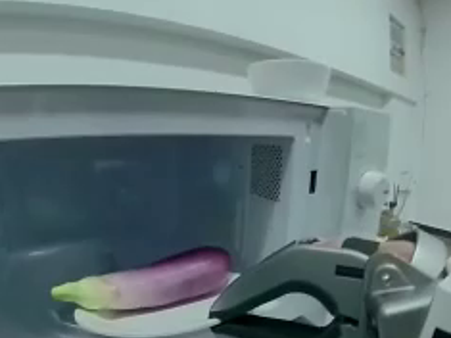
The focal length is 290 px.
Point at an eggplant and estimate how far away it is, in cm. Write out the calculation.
Location: (189, 275)
Endpoints: (75, 304), (230, 265)
Span in pixels = √((230 - 75)² + (304 - 265)²) = 160 px
True span ≈ 13.4 cm
Distance from the camera = focal length × true span / span in pixels = 290 × 13.4 / 160 = 24.3 cm
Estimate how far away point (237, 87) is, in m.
1.554
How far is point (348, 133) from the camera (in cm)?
25.3
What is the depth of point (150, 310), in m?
0.225
